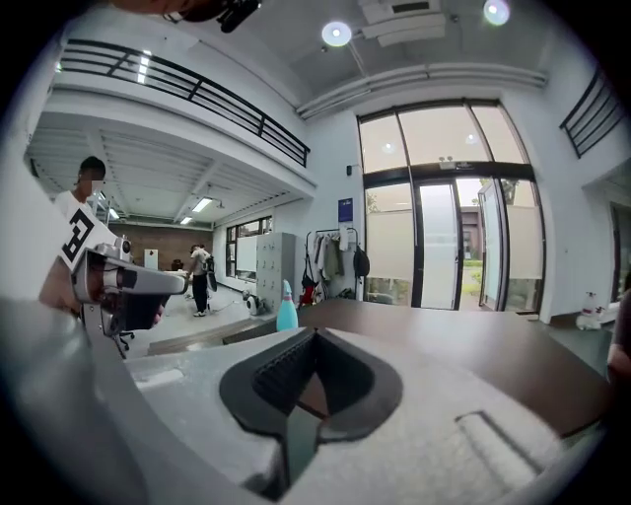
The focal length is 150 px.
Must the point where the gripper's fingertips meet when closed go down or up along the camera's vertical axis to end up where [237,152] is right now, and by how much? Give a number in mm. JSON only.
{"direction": "up", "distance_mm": 1405}

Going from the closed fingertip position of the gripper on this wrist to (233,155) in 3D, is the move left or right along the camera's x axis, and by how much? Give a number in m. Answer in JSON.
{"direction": "left", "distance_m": 1.061}

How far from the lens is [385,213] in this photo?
101.05 inches

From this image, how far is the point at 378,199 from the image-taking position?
2630 millimetres

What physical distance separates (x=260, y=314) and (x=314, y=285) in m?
1.446

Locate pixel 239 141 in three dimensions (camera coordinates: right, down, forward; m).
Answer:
(-1.037, -1.525, 1.568)

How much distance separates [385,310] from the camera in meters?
0.761

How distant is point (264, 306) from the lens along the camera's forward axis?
3264 mm

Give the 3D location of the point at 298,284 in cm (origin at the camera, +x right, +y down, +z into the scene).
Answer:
(-41.9, 64.1, 328.1)

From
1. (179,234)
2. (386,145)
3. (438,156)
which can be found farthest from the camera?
(179,234)

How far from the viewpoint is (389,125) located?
2372 millimetres

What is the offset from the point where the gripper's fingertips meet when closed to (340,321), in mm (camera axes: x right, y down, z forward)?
(115, 245, 541)

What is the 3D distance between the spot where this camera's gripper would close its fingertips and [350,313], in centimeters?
71.2

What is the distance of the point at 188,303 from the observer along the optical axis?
3192mm

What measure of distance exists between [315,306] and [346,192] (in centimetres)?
241.1

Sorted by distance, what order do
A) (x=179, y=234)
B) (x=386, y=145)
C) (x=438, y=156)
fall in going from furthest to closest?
(x=179, y=234), (x=386, y=145), (x=438, y=156)

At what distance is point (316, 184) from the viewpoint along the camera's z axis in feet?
9.815

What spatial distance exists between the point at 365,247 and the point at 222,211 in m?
4.554

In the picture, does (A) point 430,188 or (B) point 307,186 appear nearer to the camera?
(A) point 430,188

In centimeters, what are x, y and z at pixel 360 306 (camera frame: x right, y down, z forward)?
(25.9, 30.1, 84.9)

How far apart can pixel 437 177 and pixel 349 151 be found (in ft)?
5.671

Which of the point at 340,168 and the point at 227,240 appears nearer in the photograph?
the point at 340,168

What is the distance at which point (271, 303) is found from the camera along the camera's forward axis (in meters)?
3.163

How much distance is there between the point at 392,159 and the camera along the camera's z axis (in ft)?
7.907

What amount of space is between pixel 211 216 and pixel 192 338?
4533 millimetres

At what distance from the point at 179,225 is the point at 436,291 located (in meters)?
7.558
